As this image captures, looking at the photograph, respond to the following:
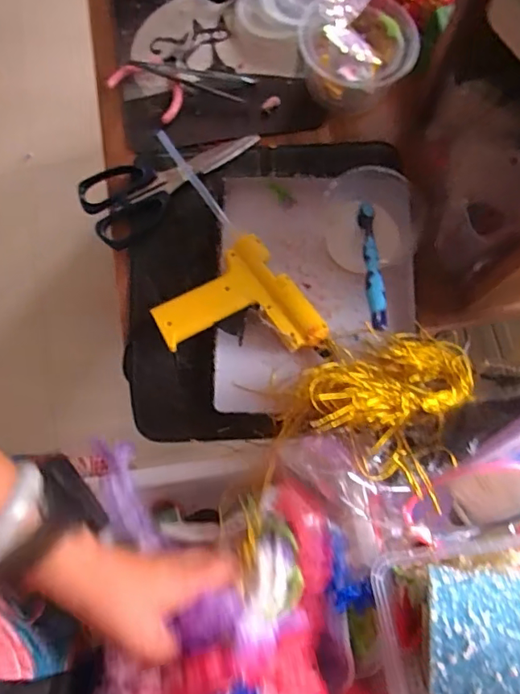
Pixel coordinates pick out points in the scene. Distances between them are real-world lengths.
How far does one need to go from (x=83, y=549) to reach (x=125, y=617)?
0.177ft

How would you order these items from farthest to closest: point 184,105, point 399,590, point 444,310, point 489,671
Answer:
point 184,105, point 444,310, point 399,590, point 489,671

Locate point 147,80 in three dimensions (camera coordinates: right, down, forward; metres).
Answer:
(-0.120, -0.284, 0.541)

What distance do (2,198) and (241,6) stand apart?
44.15 inches

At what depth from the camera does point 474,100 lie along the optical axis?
0.461 meters

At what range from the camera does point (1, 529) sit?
12.37 inches

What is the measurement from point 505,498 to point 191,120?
1.605ft

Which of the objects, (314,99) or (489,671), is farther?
(314,99)

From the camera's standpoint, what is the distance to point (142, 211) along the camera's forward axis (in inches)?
20.00

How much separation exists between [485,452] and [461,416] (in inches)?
1.35

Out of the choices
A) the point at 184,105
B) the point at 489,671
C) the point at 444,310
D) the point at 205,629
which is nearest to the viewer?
the point at 489,671

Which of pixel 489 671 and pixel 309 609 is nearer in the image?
pixel 489 671

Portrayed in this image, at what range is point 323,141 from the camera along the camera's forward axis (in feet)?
1.752

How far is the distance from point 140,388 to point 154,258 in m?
0.126

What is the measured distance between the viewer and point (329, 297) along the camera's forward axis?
0.484 meters

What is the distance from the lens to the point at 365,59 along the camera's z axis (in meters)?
0.491

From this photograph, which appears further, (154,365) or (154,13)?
(154,13)

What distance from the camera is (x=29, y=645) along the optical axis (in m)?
0.343

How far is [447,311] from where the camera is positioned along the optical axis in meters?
0.474

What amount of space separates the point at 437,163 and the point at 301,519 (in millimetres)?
369

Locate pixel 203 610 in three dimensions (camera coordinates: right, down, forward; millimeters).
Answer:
(-42, 193, 370)

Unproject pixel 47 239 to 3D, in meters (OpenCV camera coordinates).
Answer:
(-0.580, -0.294, 1.383)

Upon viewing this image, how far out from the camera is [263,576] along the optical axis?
15.02 inches
